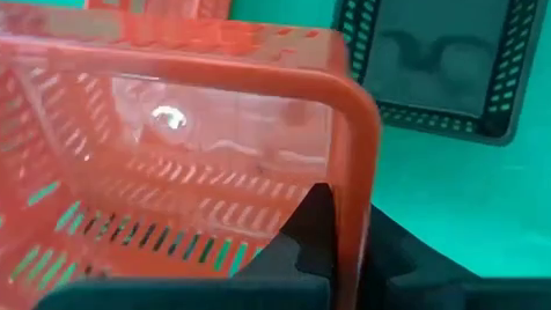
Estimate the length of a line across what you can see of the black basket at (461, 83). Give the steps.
True size ~ 11.5 cm
Edge pixels: (338, 2), (538, 38)
Size in the image = sqrt((538 - 338)**2 + (38 - 2)**2) = 203 px
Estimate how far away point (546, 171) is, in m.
0.23
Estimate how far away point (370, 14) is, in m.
0.27
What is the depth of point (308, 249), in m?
0.07
